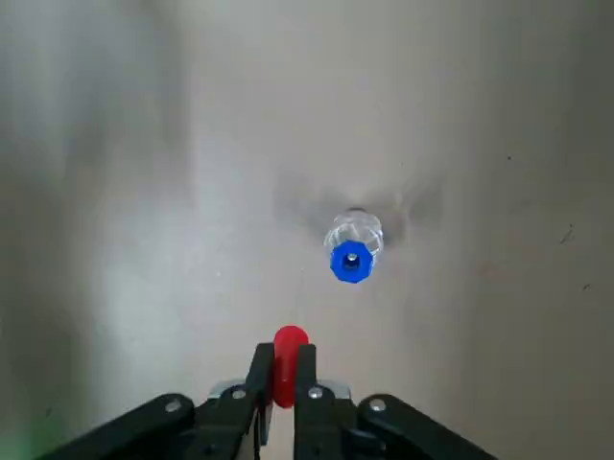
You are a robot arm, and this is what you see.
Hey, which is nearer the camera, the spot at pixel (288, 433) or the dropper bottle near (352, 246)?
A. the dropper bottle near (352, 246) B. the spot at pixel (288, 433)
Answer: A.
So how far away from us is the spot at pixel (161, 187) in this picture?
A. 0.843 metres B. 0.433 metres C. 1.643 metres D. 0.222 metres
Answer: B.
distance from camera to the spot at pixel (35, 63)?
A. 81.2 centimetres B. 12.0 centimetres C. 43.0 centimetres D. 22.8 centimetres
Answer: C.
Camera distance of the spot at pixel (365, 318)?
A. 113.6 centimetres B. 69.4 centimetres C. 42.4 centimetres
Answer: C.
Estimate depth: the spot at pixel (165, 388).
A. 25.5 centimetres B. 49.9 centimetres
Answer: B.
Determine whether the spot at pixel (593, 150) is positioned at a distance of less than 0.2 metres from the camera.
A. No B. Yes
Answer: A.
